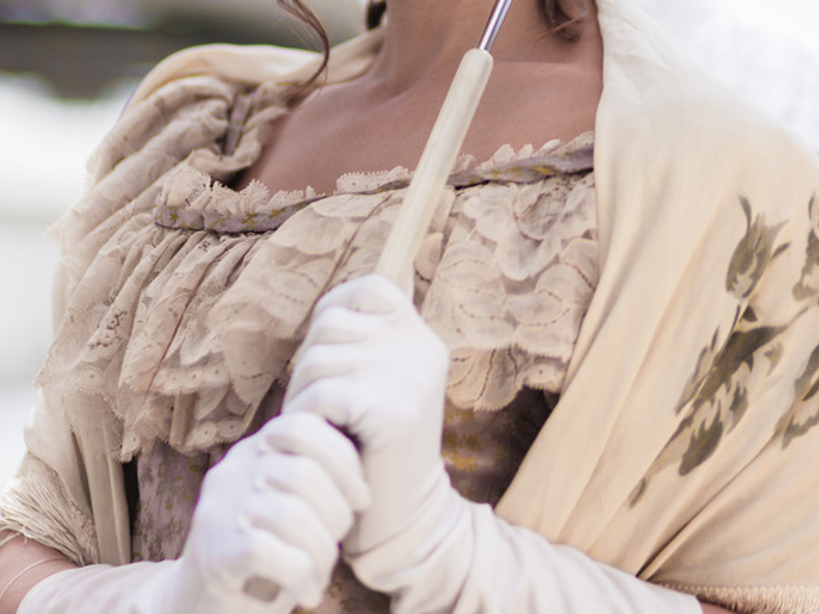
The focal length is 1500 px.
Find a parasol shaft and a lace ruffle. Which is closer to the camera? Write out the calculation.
Parasol shaft: at (434, 170), depth ≈ 65.8 cm
Lace ruffle: at (274, 258), depth ≈ 75.7 cm
Comparison: 65.8 < 75.7
Answer: parasol shaft
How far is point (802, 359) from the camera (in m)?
0.717
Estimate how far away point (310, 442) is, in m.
0.591
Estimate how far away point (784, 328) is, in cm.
72.0
